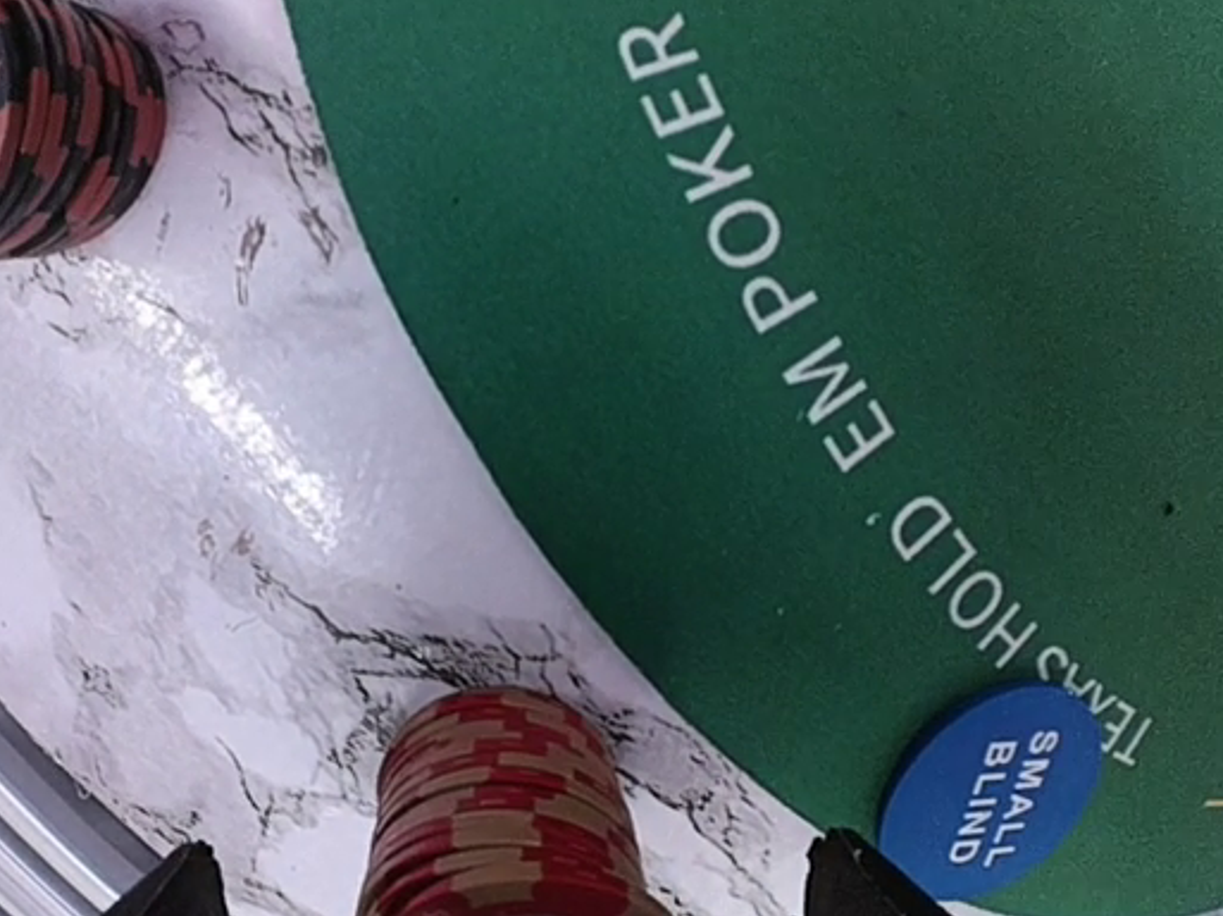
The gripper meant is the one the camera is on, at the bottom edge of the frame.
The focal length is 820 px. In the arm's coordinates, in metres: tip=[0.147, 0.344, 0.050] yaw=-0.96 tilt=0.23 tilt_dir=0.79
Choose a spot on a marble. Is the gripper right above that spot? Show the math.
Marble: at (160, 463)
Where the gripper would land: (518, 891)
Error right in the image ~ -0.058 m
Error up in the image ~ 0.047 m
Image right, in the arm's axes = (cos(yaw), sin(yaw)) = (cos(-0.96), sin(-0.96)) = (0.574, -0.819)
Image up, in the arm's axes = (-sin(yaw), cos(yaw)) = (0.819, 0.574)
Move = error right * image right + error up * image up = -0.058 * (0.574, -0.819) + 0.047 * (0.819, 0.574) = (0.005, 0.074) m
Goal = tip + move = (0.147, 0.344) + (0.005, 0.074) = (0.152, 0.418) m
Length of the move = sqrt(0.005**2 + 0.074**2) = 0.074 m
Lined up (within 0.02 m)? 0.074 >= 0.02, so no
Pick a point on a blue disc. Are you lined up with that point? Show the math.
Blue disc: at (997, 781)
Where the gripper would land: (518, 891)
Error right in the image ~ 0.086 m
Error up in the image ~ -0.011 m, ignoring height (the point only appears above the landing spot because of the viewpoint)
Image right, in the arm's axes = (cos(yaw), sin(yaw)) = (cos(-0.96), sin(-0.96)) = (0.574, -0.819)
Image up, in the arm's axes = (-sin(yaw), cos(yaw)) = (0.819, 0.574)
Move = error right * image right + error up * image up = 0.086 * (0.574, -0.819) + (-0.011) * (0.819, 0.574) = (0.040, -0.077) m
Goal = tip + move = (0.147, 0.344) + (0.040, -0.077) = (0.187, 0.267) m
Length of the move = sqrt(0.040**2 + (-0.077)**2) = 0.087 m
Lined up (within 0.02 m)? 0.087 >= 0.02, so no
